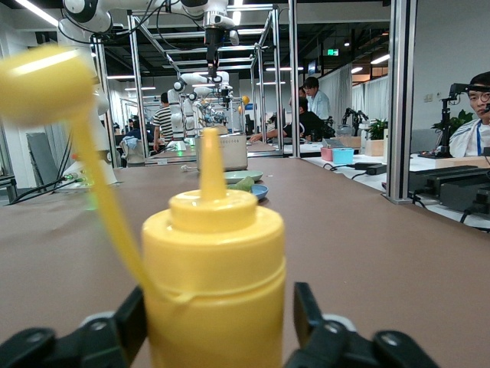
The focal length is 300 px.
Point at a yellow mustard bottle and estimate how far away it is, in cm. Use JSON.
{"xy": [213, 248], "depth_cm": 10.0}
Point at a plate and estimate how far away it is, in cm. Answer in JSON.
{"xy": [232, 176], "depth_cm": 116.8}
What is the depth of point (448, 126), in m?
1.595
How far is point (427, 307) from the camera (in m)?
0.323
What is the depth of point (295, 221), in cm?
63.7
